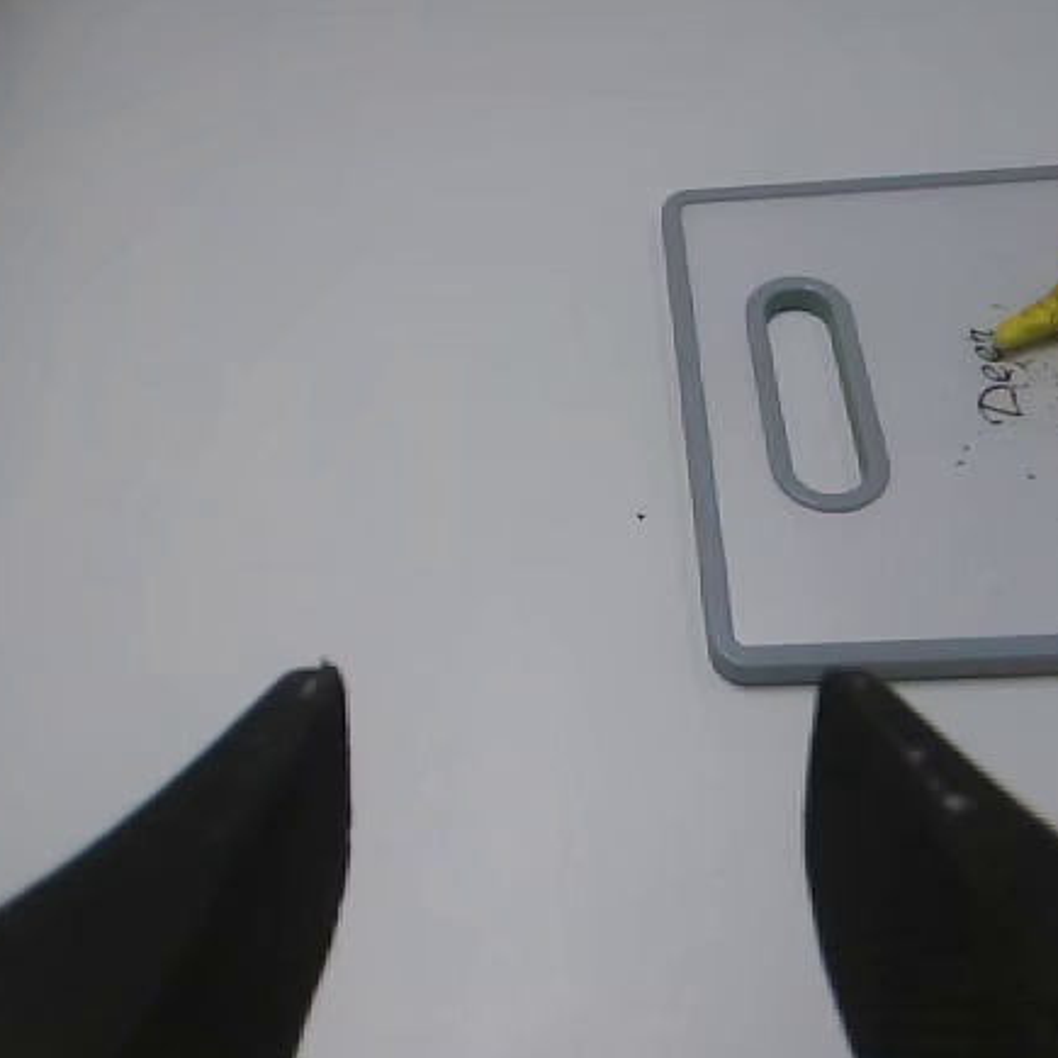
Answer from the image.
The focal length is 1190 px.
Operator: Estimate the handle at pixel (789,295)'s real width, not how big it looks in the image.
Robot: Roughly 4.1 centimetres.
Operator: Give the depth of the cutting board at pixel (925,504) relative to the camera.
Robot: Roughly 40.0 centimetres.
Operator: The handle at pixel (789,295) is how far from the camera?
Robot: Roughly 46.6 centimetres.
